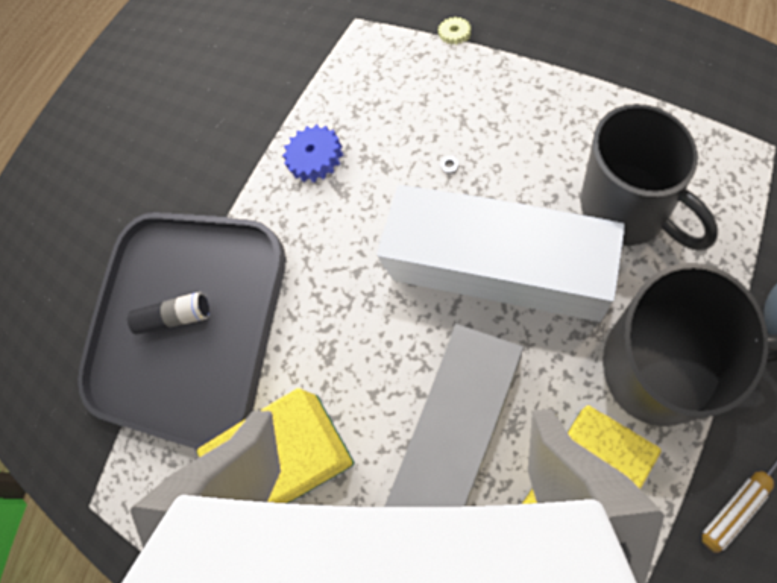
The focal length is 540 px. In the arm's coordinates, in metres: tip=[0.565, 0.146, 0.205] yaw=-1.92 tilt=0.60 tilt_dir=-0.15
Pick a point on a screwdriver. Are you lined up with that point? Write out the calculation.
Screwdriver: pixel (741, 507)
Spot straight below the gripper: (453, 453)
Gap right in the image ≈ 0.188 m
Gap up in the image ≈ -0.052 m
Image right, in the arm's axes = (cos(yaw), sin(yaw)) = (cos(-1.92), sin(-1.92)) = (-0.342, -0.940)
Image up, in the arm's axes = (-sin(yaw), cos(yaw)) = (0.940, -0.342)
Move = gap right · image right + gap up · image up = 0.188 · (-0.342, -0.940) + (-0.052) · (0.940, -0.342) = (-0.113, -0.159) m
New position = tip + move = (0.565, 0.146) + (-0.113, -0.159) = (0.452, -0.013) m
Length of the move = √((-0.113)² + (-0.159)²) = 0.195 m
Lined up (within 0.02 m)? 0.195 ≥ 0.02, so no
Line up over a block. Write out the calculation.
Block: pixel (456, 422)
Spot straight below the gripper: (453, 453)
Gap right in the image ≈ 0.003 m
Gap up in the image ≈ 0.019 m
Image right, in the arm's axes = (cos(yaw), sin(yaw)) = (cos(-1.92), sin(-1.92)) = (-0.342, -0.940)
Image up, in the arm's axes = (-sin(yaw), cos(yaw)) = (0.940, -0.342)
Move = gap right · image right + gap up · image up = 0.003 · (-0.342, -0.940) + 0.019 · (0.940, -0.342) = (0.017, -0.009) m
New position = tip + move = (0.565, 0.146) + (0.017, -0.009) = (0.582, 0.137) m
Length of the move = √(0.017² + (-0.009)²) = 0.019 m
Already lined up (within 0.02 m)? 0.019 < 0.02, so yes
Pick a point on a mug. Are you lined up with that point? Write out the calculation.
Mug: pixel (689, 346)
Spot straight below the gripper: (453, 453)
Gap right in the image ≈ 0.165 m
Gap up in the image ≈ 0.062 m
Image right, in the arm's axes = (cos(yaw), sin(yaw)) = (cos(-1.92), sin(-1.92)) = (-0.342, -0.940)
Image up, in the arm's axes = (-sin(yaw), cos(yaw)) = (0.940, -0.342)
Move = gap right · image right + gap up · image up = 0.165 · (-0.342, -0.940) + 0.062 · (0.940, -0.342) = (0.002, -0.176) m
New position = tip + move = (0.565, 0.146) + (0.002, -0.176) = (0.567, -0.030) m
Length of the move = √(0.002² + (-0.176)²) = 0.176 m
Lined up (within 0.02 m)? 0.176 ≥ 0.02, so no
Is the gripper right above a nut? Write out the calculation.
Nut: pixel (449, 161)
Spot straight below the gripper: (453, 453)
Gap right in the image ≈ 0.001 m
Gap up in the image ≈ 0.221 m
Image right, in the arm's axes = (cos(yaw), sin(yaw)) = (cos(-1.92), sin(-1.92)) = (-0.342, -0.940)
Image up, in the arm's axes = (-sin(yaw), cos(yaw)) = (0.940, -0.342)
Move = gap right · image right + gap up · image up = 0.001 · (-0.342, -0.940) + 0.221 · (0.940, -0.342) = (0.207, -0.077) m
New position = tip + move = (0.565, 0.146) + (0.207, -0.077) = (0.772, 0.069) m
Length of the move = √(0.207² + (-0.077)²) = 0.221 m
Lined up (within 0.02 m)? 0.221 ≥ 0.02, so no
